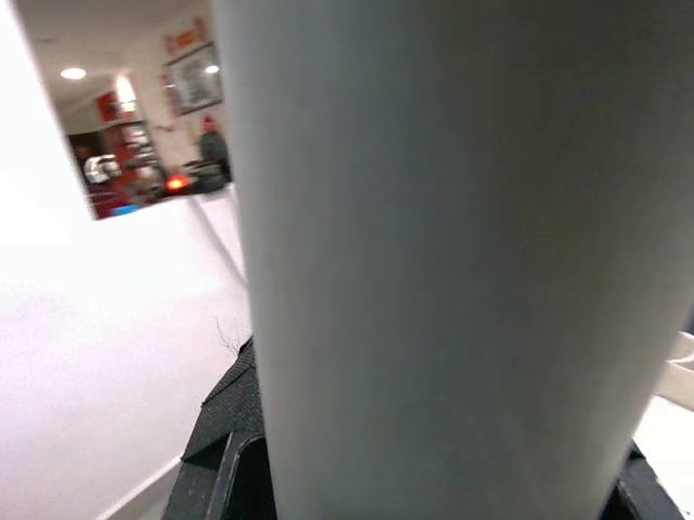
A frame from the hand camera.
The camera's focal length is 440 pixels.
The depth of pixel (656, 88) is 4.2 centimeters.
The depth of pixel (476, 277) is 4.7 centimeters.
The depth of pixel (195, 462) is 6.6 centimeters.
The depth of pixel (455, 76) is 4.2 centimeters.
